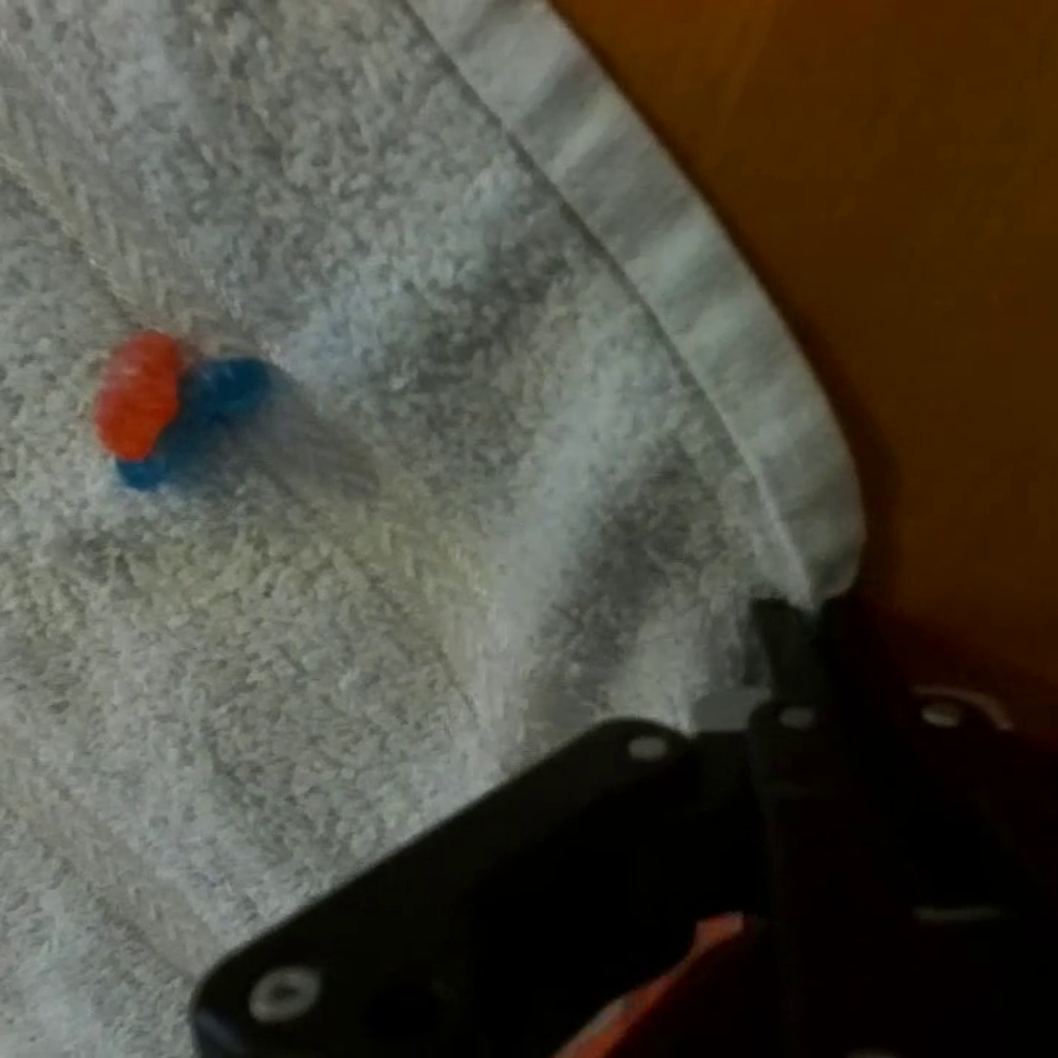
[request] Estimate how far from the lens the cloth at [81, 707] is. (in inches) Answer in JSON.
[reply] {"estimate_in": 7.7}
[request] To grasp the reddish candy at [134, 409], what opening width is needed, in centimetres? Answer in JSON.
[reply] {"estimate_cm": 1.2}
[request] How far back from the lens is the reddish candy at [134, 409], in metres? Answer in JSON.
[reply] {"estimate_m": 0.160}
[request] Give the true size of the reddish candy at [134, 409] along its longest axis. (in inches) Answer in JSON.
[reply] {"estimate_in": 0.8}
